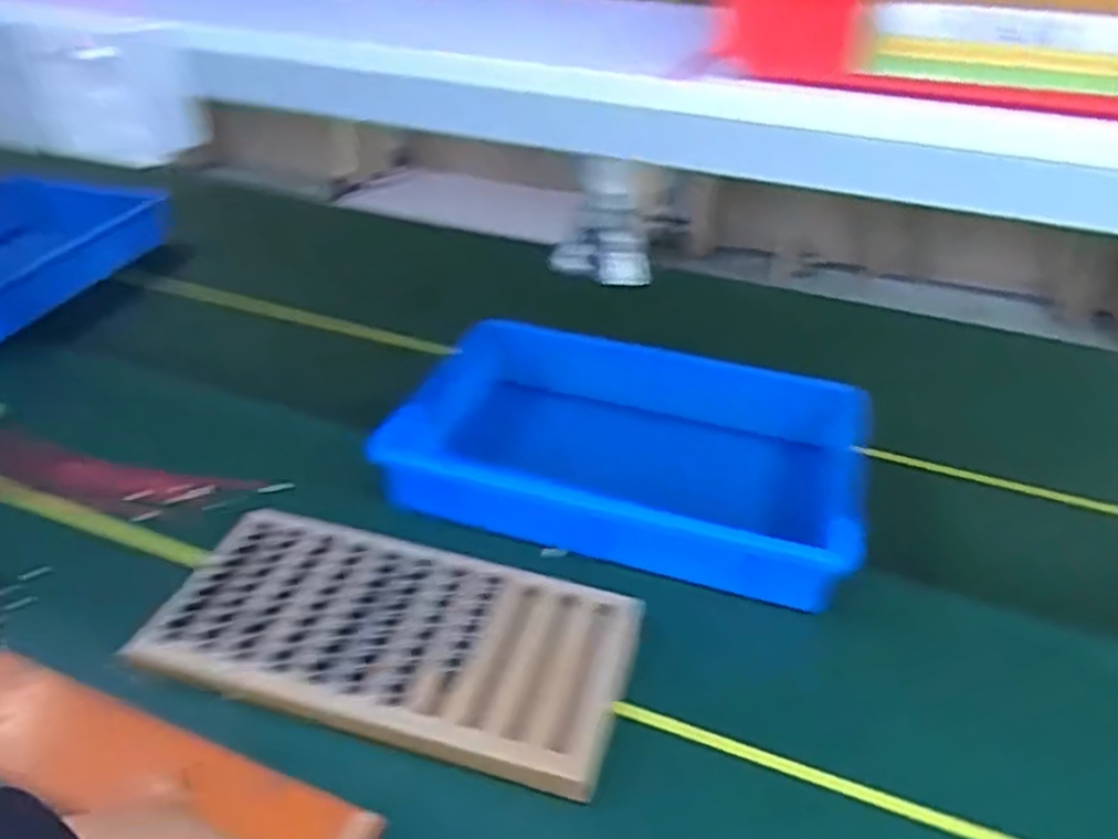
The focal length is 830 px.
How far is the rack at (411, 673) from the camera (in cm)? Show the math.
Opposite edges: (163, 604), (611, 738)
True size ≈ 36.8 cm
Size in the image = √((611 - 163)² + (738 - 604)²) = 468 px
Distance = focal length × true size / size in the image = 830 × 36.8 / 468 = 65.3 cm
